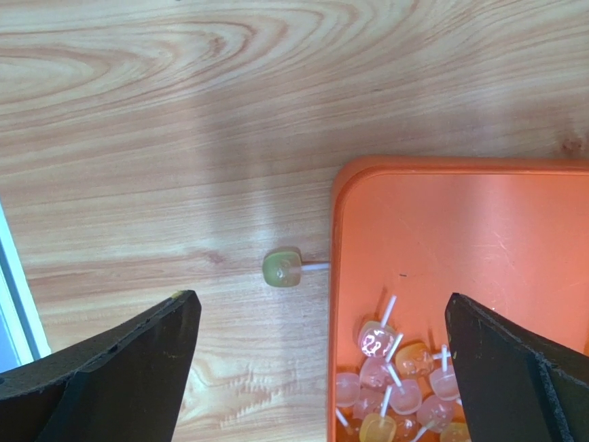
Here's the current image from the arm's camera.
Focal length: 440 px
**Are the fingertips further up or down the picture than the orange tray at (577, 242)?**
down

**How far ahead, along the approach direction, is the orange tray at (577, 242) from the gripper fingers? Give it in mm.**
86 mm

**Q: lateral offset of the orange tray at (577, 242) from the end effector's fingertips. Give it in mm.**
right 146 mm

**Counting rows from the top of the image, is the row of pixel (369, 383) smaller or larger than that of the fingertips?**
larger

